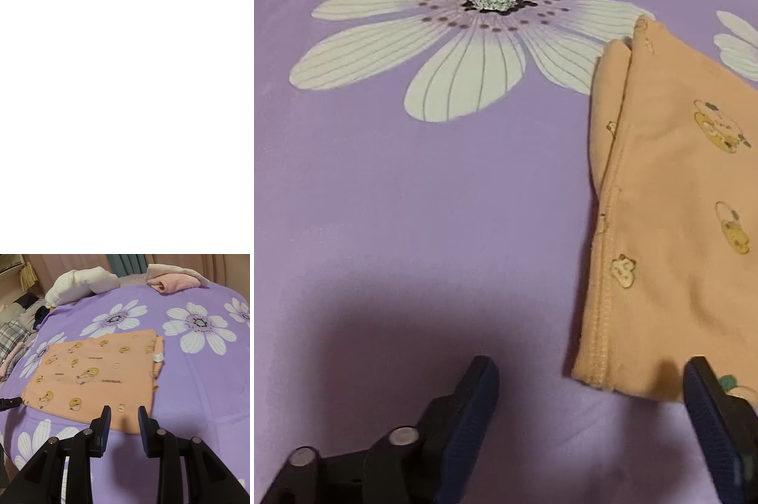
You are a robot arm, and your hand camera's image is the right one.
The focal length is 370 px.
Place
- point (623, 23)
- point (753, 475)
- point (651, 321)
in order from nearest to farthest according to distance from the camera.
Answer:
point (753, 475), point (651, 321), point (623, 23)

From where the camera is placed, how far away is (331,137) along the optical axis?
0.15 meters

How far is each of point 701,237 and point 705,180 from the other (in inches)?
1.34

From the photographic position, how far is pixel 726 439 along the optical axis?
2.56 inches

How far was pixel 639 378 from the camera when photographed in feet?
0.40

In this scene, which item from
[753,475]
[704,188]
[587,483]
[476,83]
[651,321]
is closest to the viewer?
[753,475]

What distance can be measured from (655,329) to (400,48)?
0.20m

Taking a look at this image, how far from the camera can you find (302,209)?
0.452 feet

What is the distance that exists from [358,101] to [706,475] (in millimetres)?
228

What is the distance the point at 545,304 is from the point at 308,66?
183 millimetres

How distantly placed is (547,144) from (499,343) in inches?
3.76

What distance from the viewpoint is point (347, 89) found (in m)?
0.17

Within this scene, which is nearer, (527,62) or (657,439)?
(657,439)

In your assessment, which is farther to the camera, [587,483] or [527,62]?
[527,62]

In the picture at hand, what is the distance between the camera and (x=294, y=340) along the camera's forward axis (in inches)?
4.60

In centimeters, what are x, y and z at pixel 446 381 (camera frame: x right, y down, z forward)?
(-2.1, 4.3, 12.1)

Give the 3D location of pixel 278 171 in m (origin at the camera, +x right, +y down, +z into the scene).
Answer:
(-0.105, -0.036, 0.143)

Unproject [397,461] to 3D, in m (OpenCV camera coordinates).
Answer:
(-0.026, 0.044, 0.070)

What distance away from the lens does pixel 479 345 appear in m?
0.13

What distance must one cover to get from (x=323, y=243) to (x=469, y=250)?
5.9cm

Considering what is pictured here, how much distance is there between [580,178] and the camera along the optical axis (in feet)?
0.55

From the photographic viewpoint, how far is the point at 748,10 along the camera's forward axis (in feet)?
1.08

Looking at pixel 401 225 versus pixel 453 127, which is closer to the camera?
pixel 401 225
